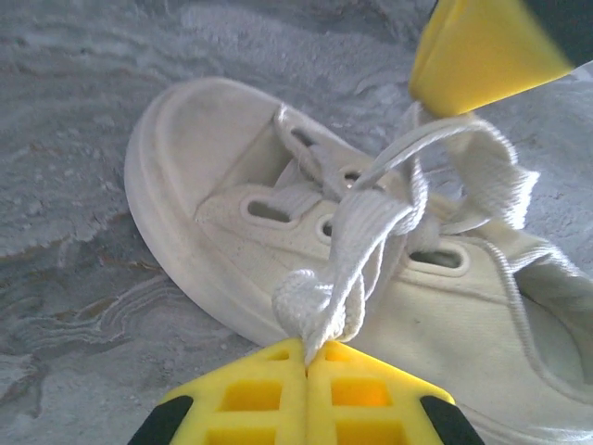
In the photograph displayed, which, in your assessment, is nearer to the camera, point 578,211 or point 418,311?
point 418,311

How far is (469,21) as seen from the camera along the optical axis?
10.0 centimetres

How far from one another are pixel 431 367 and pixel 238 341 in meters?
0.08

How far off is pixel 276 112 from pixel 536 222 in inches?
8.12

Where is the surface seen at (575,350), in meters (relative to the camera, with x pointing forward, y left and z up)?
(0.146, -0.112, -0.052)

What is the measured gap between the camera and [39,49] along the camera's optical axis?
0.20 m

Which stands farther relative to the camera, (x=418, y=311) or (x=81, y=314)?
(x=81, y=314)

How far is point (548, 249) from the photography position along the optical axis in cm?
13.5

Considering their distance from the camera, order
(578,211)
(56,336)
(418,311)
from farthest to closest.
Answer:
(578,211)
(56,336)
(418,311)

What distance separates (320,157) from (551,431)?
0.448 ft

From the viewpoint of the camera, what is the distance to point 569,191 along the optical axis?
278 mm

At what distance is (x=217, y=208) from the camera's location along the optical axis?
14.1cm

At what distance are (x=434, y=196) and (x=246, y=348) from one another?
4.18 inches

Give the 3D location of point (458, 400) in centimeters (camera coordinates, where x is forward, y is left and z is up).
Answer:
(13.7, -6.0, -6.8)

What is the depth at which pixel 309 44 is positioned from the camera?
259 mm

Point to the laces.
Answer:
(371, 218)

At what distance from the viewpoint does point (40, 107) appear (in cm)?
18.4

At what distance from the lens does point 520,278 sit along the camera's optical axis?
0.15 meters
